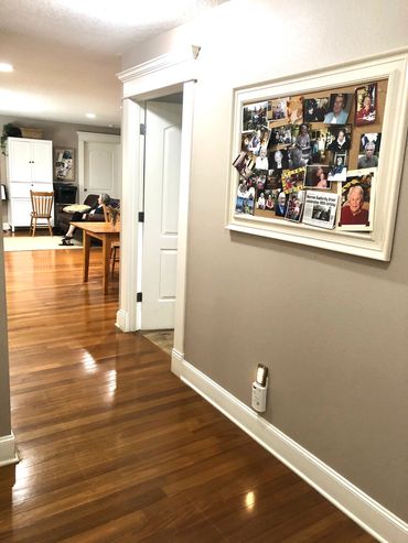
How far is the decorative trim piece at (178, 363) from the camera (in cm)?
305.9
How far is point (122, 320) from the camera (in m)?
3.910
